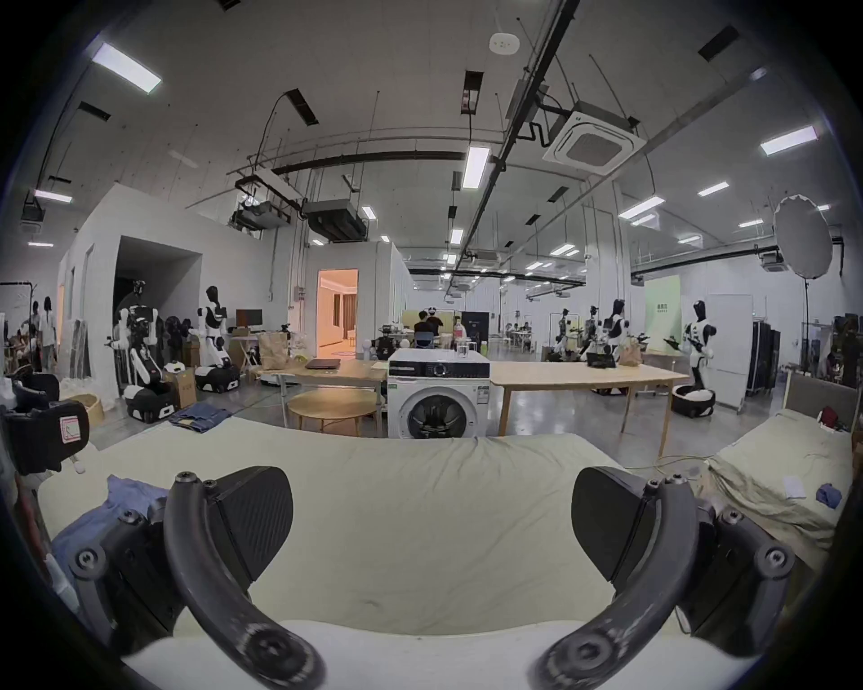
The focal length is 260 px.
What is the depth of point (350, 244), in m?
6.02
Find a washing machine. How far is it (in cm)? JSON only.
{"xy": [436, 389], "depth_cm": 140.1}
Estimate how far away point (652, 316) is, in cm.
362.5
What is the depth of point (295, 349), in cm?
176.9
